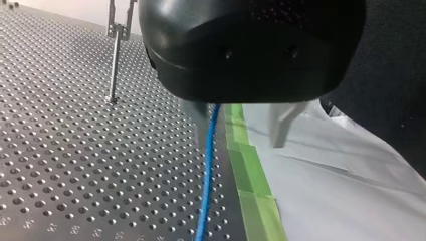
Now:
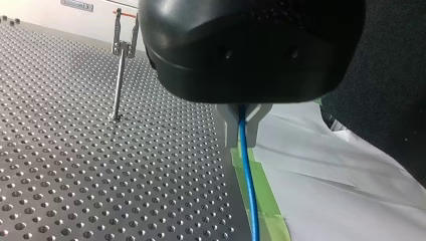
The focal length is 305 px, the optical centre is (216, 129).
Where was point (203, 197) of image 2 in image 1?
[196, 177]
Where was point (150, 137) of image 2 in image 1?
[146, 119]
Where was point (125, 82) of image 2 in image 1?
[122, 66]
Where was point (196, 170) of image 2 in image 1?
[190, 152]
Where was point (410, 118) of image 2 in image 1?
[407, 105]
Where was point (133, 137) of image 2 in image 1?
[129, 119]
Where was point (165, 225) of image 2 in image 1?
[158, 203]
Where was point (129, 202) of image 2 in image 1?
[123, 181]
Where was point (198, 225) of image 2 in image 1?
[190, 203]
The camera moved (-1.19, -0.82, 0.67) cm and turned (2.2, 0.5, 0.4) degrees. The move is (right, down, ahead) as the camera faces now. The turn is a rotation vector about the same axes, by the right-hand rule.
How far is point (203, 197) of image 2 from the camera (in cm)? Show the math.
In image 1: (196, 177)
Lens distortion: small
With the camera's turn undone = (196, 177) rotated by (-2.2, -0.5, -0.4) degrees = (194, 189)
Disparity in x = 194 - 203 = -9 px, too small to triangulate
Estimated depth: about 39.3 cm
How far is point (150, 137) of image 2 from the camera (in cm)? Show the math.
In image 1: (146, 119)
Lens distortion: small
With the camera's turn undone = (146, 119) rotated by (-2.2, -0.5, -0.4) degrees = (143, 131)
Disparity in x = 143 - 150 = -7 px, too small to triangulate
Estimated depth: about 47.9 cm
